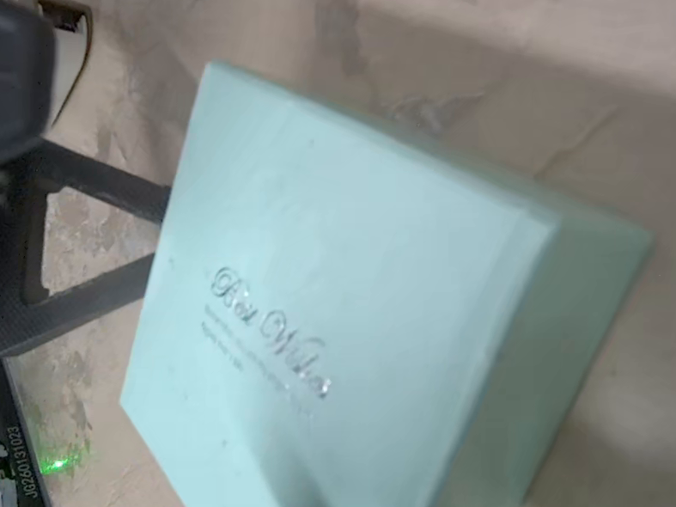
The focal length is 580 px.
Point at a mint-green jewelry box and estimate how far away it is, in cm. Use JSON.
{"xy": [380, 305], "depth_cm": 10.1}
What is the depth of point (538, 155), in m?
0.113
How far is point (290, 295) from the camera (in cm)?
11.8
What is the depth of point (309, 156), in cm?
11.7
